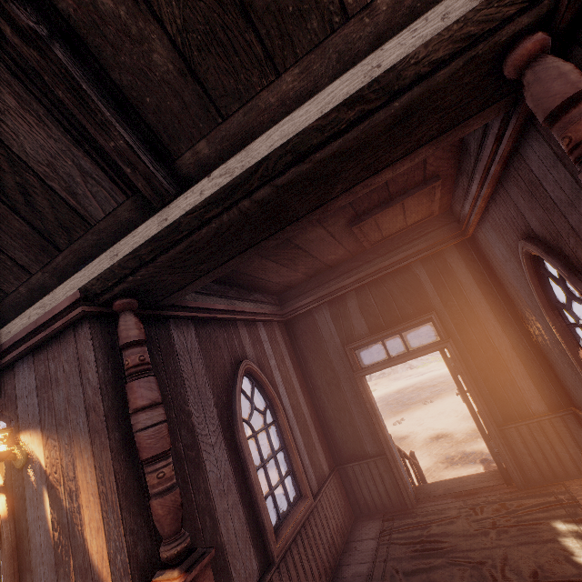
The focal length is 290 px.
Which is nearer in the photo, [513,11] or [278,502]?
[513,11]

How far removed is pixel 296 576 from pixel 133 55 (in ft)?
17.1

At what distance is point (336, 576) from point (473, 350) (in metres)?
3.81

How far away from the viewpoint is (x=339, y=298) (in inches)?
227

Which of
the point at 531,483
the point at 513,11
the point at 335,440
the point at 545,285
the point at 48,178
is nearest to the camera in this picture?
the point at 513,11

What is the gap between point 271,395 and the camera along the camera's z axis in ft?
14.8

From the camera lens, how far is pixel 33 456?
8.96ft

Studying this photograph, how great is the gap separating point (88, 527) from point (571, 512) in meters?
5.17

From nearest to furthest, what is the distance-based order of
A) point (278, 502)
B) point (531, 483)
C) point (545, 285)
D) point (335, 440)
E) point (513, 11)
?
point (513, 11) < point (545, 285) < point (531, 483) < point (335, 440) < point (278, 502)

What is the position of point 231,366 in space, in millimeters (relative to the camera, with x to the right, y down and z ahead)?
(-836, 1065, 4082)

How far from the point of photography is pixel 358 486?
5207 mm

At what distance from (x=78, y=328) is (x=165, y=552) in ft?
6.35

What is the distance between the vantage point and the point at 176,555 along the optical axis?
206 centimetres

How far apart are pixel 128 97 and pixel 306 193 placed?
1.41m

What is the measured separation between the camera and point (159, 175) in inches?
85.5

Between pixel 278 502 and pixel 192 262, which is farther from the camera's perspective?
pixel 278 502

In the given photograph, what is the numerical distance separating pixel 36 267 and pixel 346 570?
5.32 meters

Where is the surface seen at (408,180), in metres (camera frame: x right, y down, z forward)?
(1.47, -1.38, 3.63)

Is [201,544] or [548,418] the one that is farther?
[548,418]

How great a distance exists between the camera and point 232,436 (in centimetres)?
353

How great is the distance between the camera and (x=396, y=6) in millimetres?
1723

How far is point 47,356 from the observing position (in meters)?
2.82

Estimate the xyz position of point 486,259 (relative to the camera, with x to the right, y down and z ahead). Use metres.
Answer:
(3.19, -0.51, 4.77)
